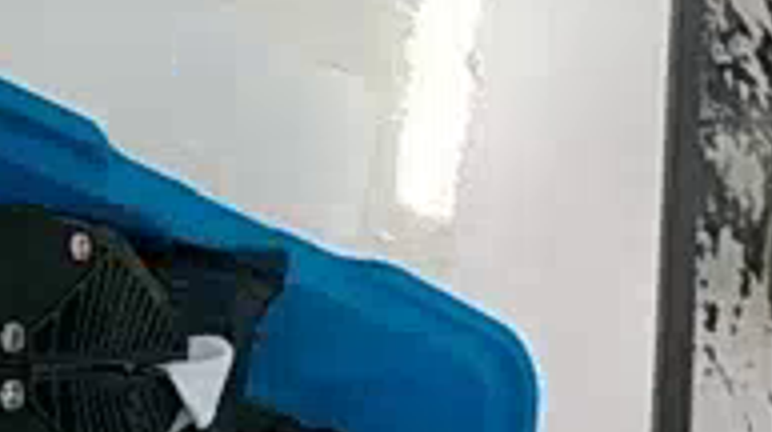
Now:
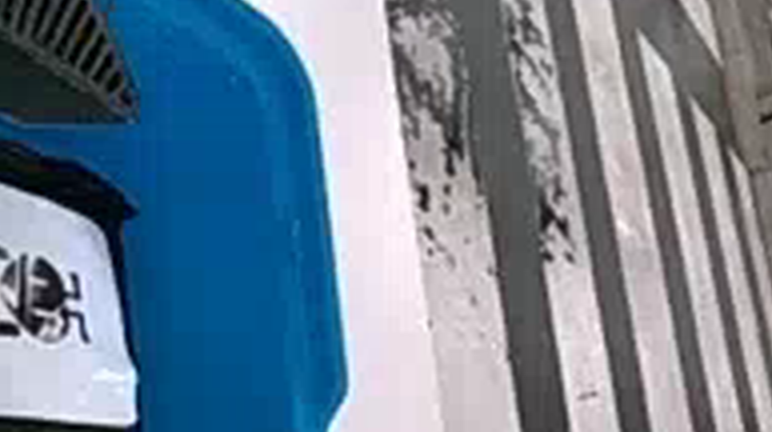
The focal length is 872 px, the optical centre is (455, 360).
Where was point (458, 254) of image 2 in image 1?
[737, 377]
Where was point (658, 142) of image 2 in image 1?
out of view
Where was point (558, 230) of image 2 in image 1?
out of view
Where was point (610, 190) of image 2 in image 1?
out of view
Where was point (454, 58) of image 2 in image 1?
[769, 176]
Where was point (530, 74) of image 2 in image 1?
out of view
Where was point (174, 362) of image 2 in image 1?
out of view
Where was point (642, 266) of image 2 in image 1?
out of view
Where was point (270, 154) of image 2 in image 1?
out of view
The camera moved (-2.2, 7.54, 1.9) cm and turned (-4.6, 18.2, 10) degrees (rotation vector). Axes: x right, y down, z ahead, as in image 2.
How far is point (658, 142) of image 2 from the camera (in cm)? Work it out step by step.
Same point in image 1: out of view, so can't triangulate
Estimated depth ≈ 414.3 cm
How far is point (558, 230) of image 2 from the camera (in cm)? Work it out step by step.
Same point in image 1: out of view, so can't triangulate
Estimated depth ≈ 279.1 cm
